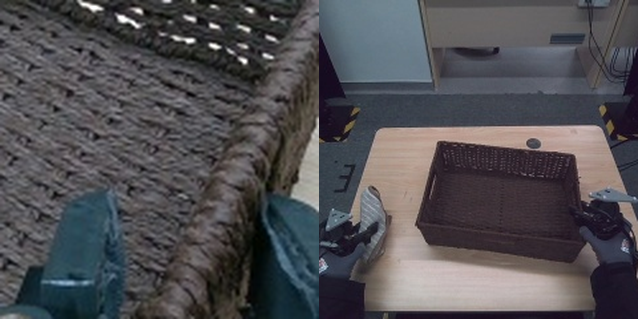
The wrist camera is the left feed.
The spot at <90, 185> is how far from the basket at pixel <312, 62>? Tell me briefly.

Approximately 11.8 cm.

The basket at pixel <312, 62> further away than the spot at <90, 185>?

Nope

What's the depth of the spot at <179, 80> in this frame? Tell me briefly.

Roughly 24.7 cm from the viewpoint.

